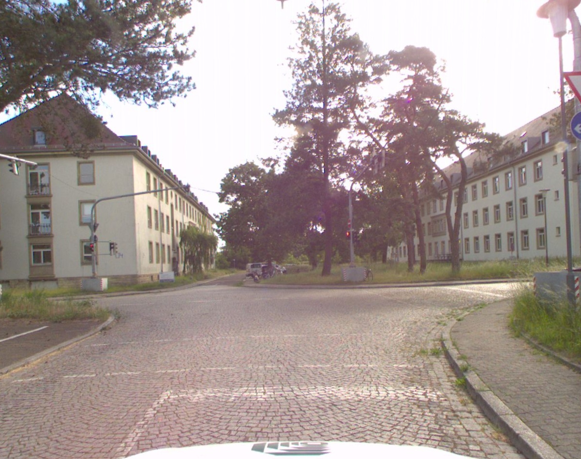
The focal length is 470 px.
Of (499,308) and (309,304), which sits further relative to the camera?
(309,304)

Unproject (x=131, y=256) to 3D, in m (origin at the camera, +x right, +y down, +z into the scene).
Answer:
(-14.06, 2.42, 41.20)

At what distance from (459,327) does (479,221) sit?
189 feet

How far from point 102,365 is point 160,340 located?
2270mm

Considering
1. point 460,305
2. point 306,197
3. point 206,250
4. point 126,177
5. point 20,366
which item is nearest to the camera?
point 20,366

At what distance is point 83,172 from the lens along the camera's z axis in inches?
1867

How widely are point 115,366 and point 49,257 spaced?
43137 millimetres

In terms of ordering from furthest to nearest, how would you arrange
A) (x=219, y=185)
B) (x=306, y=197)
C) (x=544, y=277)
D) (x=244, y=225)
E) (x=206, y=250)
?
(x=206, y=250) → (x=244, y=225) → (x=219, y=185) → (x=306, y=197) → (x=544, y=277)

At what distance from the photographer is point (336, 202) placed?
34.9 metres

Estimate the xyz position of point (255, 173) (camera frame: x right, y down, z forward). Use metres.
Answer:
(-3.88, -5.93, 51.63)

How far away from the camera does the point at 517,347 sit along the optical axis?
745 cm

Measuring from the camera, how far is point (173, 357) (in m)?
7.76

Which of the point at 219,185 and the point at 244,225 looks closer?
the point at 219,185

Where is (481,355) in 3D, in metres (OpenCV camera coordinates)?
(2.82, 1.85, 6.90)

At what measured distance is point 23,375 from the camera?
725 cm

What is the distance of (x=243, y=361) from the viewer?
7.27m

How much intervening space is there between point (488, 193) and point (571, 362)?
58.9 m

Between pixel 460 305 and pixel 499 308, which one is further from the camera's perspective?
pixel 460 305

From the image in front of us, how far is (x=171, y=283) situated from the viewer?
129 feet

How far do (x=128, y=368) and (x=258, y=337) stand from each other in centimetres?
299

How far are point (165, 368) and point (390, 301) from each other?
12.0m

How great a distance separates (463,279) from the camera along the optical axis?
29.1m

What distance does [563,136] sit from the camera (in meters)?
7.70
